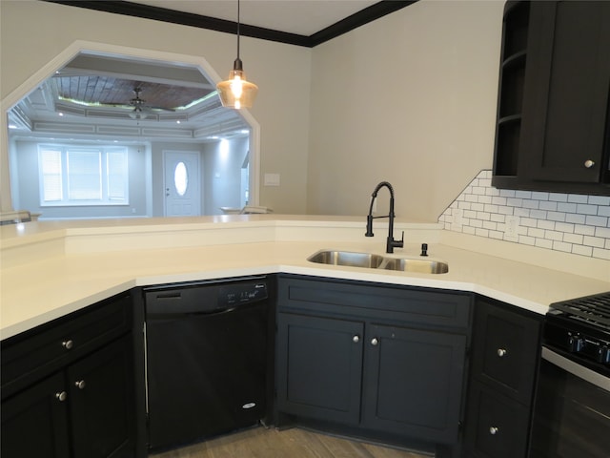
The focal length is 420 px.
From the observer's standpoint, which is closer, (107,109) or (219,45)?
(219,45)

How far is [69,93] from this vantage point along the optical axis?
719 cm

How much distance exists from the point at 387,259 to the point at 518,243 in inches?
28.2

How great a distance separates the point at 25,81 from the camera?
3057 mm

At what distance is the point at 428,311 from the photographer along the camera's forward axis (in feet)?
6.21

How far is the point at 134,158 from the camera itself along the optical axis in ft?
41.0

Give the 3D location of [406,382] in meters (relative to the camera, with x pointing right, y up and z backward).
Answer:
(0.48, -0.72, -1.97)

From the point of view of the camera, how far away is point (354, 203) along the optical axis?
12.0 feet

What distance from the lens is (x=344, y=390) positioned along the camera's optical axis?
2076 millimetres

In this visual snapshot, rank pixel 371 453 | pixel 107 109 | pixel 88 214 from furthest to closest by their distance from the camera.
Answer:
pixel 88 214, pixel 107 109, pixel 371 453

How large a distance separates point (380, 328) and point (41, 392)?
1.36 metres

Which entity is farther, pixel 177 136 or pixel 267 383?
pixel 177 136

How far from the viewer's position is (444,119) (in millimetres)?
2750

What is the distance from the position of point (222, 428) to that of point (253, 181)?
2.46m

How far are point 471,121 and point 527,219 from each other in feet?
2.33

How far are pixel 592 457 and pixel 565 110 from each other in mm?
1263

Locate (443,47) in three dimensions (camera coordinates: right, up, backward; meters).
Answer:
(0.91, 1.19, -2.75)

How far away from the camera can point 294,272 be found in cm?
205

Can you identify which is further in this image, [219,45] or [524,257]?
[219,45]

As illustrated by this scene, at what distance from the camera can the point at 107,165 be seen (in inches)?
491

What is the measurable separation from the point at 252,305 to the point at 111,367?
2.16 ft

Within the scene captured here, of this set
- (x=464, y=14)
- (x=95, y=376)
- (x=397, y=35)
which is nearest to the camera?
(x=95, y=376)

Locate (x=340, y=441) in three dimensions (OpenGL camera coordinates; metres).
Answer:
(0.19, -1.11, -2.19)
